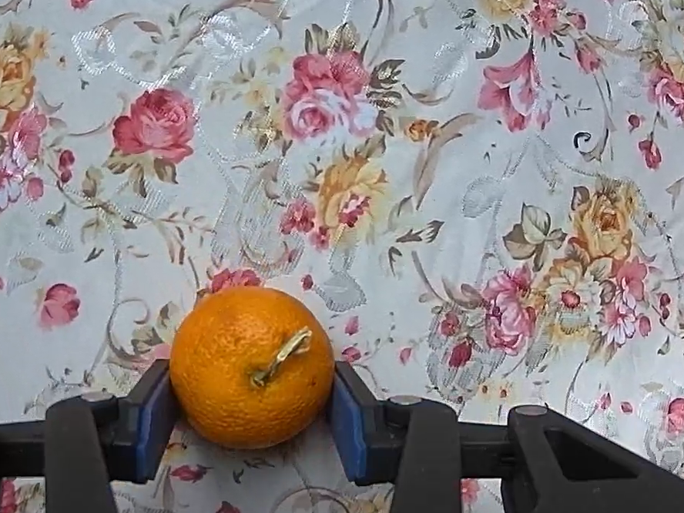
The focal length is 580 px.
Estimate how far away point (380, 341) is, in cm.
27.1
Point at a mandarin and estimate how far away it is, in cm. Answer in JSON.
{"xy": [252, 366], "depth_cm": 11.9}
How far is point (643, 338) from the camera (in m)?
0.272
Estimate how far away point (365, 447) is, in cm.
9.4
